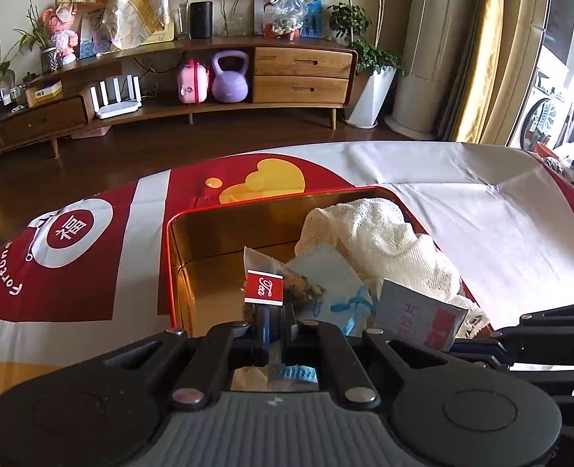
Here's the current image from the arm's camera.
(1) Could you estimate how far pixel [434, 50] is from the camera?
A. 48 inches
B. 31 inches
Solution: A.
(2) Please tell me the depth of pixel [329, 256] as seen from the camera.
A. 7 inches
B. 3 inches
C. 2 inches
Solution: A.
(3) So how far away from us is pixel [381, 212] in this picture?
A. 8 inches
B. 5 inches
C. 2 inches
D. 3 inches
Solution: A.
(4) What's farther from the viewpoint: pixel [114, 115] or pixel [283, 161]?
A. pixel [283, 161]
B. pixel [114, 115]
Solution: B.
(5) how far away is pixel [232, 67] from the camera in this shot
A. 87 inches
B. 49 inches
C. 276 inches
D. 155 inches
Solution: B.
